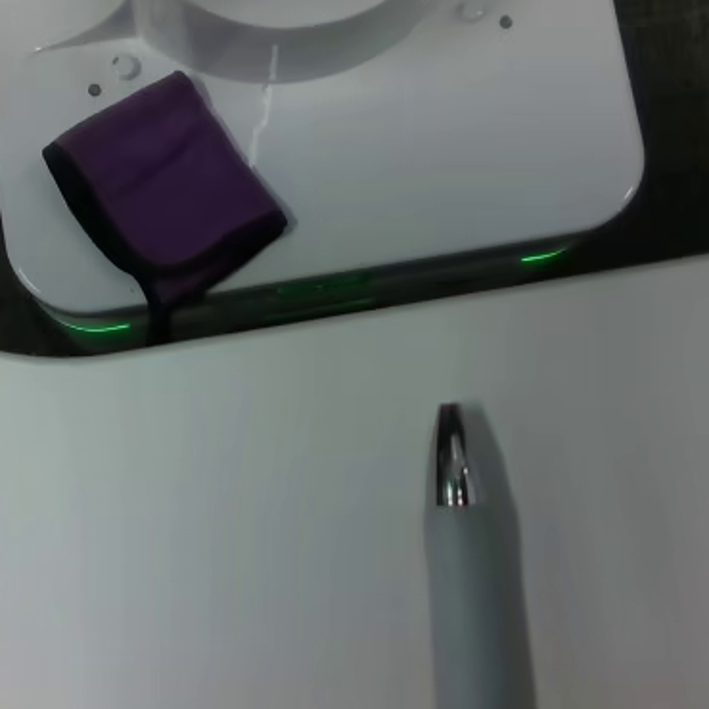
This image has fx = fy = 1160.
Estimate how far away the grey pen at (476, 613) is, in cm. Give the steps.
True size ≈ 1.2 cm
Opposite edges: (432, 616), (508, 611)
Size in pixels = √((508 − 432)² + (616 − 611)²) = 76 px
Depth = focal length × true size ÷ size in pixels = 1160 × 1.2 ÷ 76 = 18.3 cm
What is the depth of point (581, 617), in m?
0.188
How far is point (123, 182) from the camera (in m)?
0.676
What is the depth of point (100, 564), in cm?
19.0
